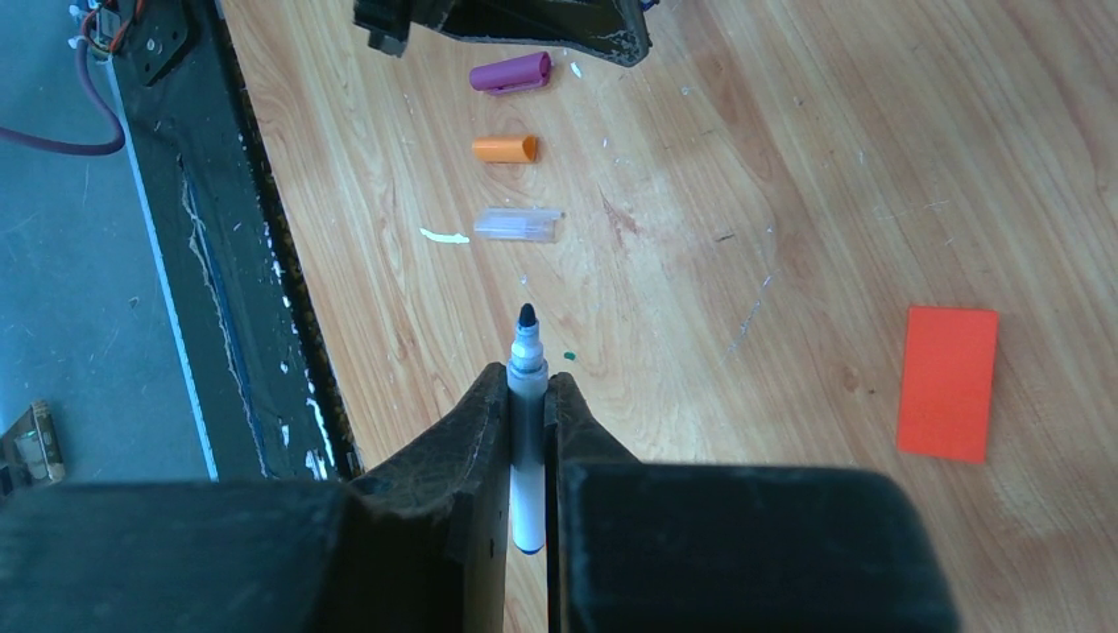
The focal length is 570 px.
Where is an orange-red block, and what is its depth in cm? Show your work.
Location: (952, 332)
Endpoints: (940, 456), (953, 309)
Size in the image = sqrt((953 - 940)^2 + (456 - 309)^2) = 148 px
Actual size ≈ 4.9 cm
Distance = focal length * actual size / size in the image = 570 * 4.9 / 148 = 18.9 cm
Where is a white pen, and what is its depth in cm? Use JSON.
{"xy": [525, 361], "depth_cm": 11.8}
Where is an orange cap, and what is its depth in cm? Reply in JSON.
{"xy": [495, 148], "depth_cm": 27.2}
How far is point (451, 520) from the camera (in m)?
0.064
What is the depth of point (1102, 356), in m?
0.176
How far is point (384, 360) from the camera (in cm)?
32.4
